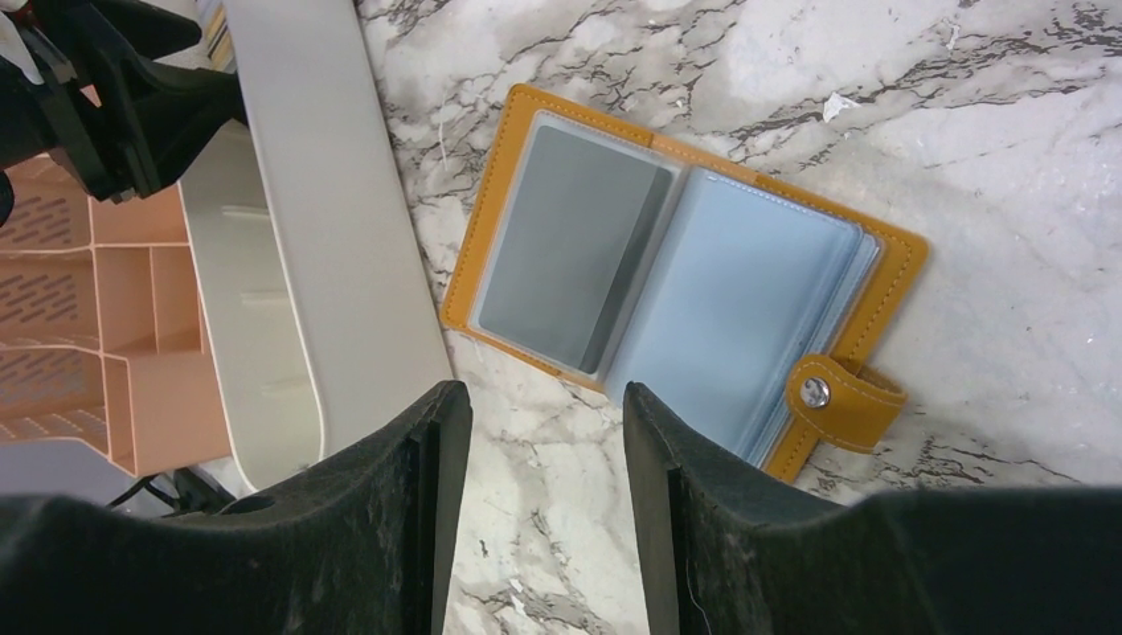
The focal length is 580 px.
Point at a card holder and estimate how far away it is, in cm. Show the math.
Location: (660, 270)
Opposite edges: (476, 209), (863, 362)
Span in pixels = √((863 − 476)² + (362 − 209)²) = 416 px
Physical span ≈ 15.2 cm
Distance = focal length × physical span ÷ span in pixels = 580 × 15.2 ÷ 416 = 21.2 cm
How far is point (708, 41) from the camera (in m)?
0.207
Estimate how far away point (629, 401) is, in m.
0.133
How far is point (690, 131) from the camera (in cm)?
21.4
